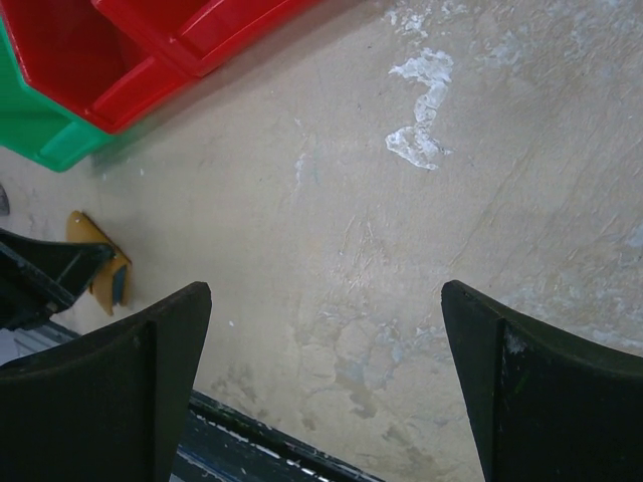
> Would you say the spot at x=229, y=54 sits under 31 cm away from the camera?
yes
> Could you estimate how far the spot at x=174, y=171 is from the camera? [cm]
around 33.9 cm
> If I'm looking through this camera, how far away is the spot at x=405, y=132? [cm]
around 21.6 cm
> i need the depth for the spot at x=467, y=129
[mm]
around 197 mm
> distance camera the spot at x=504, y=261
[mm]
around 204 mm
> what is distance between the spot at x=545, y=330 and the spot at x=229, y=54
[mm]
around 228 mm
